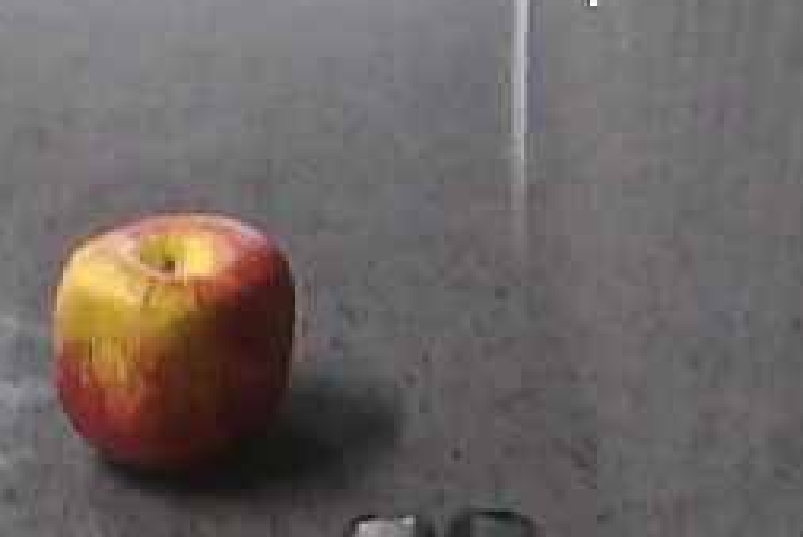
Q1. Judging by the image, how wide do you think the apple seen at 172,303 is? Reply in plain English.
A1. That'd be about 2.7 in.

